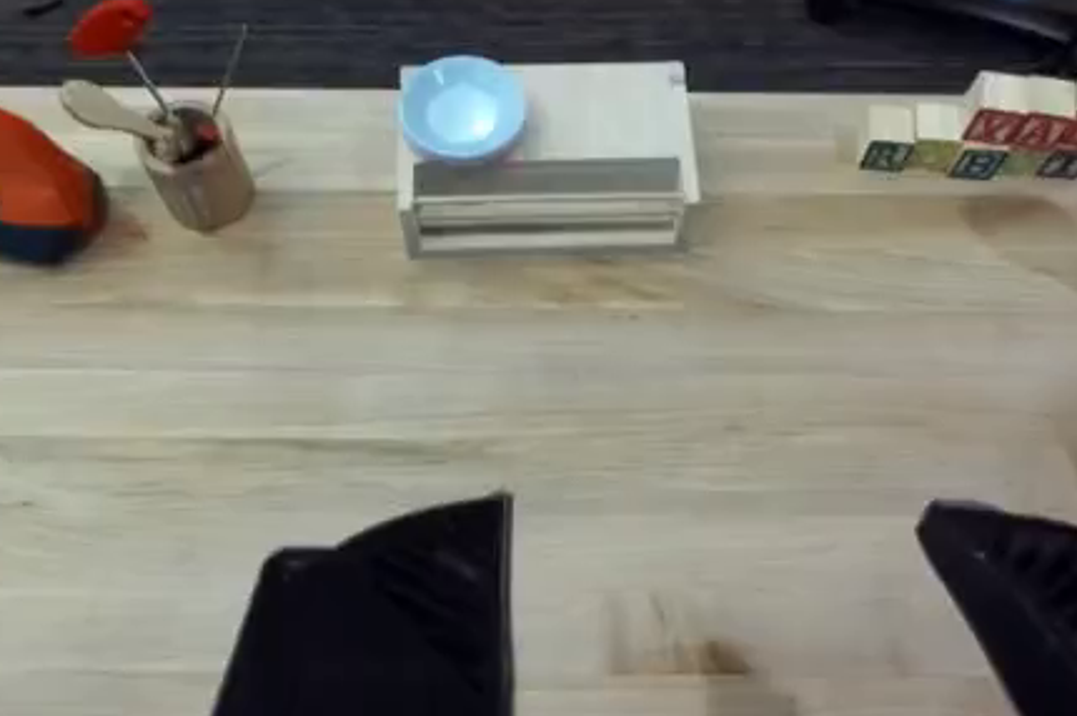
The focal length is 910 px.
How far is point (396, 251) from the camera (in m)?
0.605
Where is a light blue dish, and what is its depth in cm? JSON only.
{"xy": [464, 106], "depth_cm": 57.0}
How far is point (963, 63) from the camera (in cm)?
147.7
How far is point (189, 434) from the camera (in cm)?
55.3
